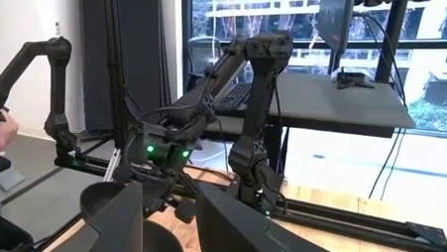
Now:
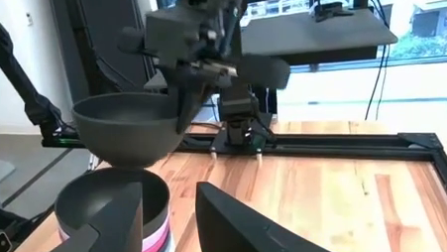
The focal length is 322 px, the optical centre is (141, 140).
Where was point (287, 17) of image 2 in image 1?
[311, 78]
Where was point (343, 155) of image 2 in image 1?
[349, 233]
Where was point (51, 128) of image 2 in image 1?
[66, 148]
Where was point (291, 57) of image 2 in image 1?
[310, 121]
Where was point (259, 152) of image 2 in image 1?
[267, 214]
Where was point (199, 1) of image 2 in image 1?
moved
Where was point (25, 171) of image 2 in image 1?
[25, 174]
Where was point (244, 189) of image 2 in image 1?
out of view
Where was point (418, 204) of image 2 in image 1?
out of view
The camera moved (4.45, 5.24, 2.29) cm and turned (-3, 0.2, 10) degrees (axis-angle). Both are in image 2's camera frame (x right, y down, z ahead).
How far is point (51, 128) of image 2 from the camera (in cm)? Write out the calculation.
Same point in image 1: (66, 148)
Lens distortion: small
With the camera's turn undone = (66, 148) rotated by (3, -0.2, -10) degrees = (66, 144)
Shift in y = 144 − 128 = 16 px
Pixels from centre = 144 − 140 = 4 px
Depth = (focal length × move down − pixels from centre × move ahead) / shift = (322 × 5.24 − 4 × 2.29) / 16 = (1687.28 − 9.16) / 16 = 1678.12 / 16 = 104.9 cm
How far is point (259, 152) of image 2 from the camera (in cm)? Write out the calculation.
Same point in image 1: (267, 214)
Lens distortion: small
With the camera's turn undone = (267, 214) rotated by (3, -0.2, -10) degrees = (274, 174)
Shift in y = 174 − 152 = 22 px
Pixels from centre = 174 − 140 = 34 px
Depth = (focal length × move down − pixels from centre × move ahead) / shift = (322 × 5.24 − 34 × 2.29) / 22 = (1687.28 − 77.86) / 22 = 1609.42 / 22 = 73.2 cm
